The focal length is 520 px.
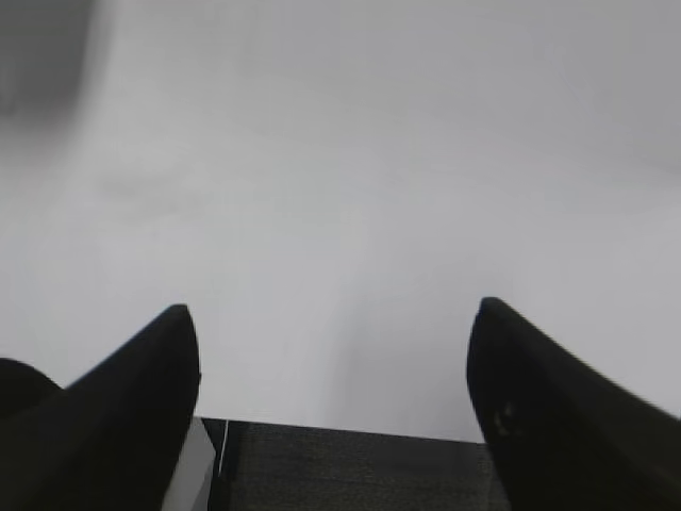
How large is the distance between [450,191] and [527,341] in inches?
10.41

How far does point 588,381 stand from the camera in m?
0.085

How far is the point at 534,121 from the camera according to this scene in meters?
0.363

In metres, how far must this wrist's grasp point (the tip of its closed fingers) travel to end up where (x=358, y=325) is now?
0.224

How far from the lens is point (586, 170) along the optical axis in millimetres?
363

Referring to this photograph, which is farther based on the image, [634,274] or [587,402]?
[634,274]

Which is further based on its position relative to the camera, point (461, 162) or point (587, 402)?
point (461, 162)

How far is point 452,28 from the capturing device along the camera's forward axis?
364 mm

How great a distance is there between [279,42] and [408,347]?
222mm

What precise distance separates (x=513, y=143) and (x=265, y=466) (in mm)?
878

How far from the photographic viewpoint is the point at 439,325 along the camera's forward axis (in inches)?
13.66

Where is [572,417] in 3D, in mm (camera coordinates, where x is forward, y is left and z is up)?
(77, -34, -27)

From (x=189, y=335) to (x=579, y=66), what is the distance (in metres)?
0.353

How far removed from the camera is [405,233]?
1.150 feet

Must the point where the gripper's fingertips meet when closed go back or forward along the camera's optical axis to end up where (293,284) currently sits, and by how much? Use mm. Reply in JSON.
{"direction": "forward", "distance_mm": 221}

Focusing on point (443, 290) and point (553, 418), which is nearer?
point (553, 418)

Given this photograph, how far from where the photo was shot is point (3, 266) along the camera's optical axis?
0.329 m

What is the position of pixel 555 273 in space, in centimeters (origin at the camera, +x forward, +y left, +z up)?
(35.6, -14.4, -2.5)

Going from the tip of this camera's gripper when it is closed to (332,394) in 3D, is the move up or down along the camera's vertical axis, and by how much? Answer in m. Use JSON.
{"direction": "down", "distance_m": 0.077}

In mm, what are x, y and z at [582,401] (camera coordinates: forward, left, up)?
(79, -36, -25)

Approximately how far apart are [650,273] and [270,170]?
0.268 metres

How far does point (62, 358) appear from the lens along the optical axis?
328 millimetres

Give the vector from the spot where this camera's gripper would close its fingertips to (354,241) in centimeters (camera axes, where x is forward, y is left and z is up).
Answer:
(22.6, -0.9, 2.2)

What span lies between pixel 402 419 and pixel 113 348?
190 millimetres

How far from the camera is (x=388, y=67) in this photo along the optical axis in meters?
0.358
